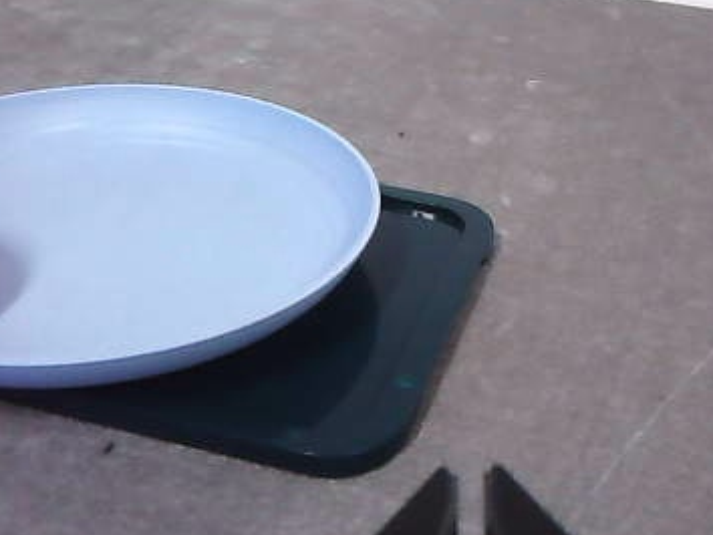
Between point (637, 330) and point (339, 175), how far is it (cm)? Leave out the unit. -> 13.5
Camera-wise, point (546, 220) or point (637, 330), which is closer? -> point (637, 330)
Point (278, 379) vs point (468, 87): is the first one nearer the camera? (yes/no) -> Yes
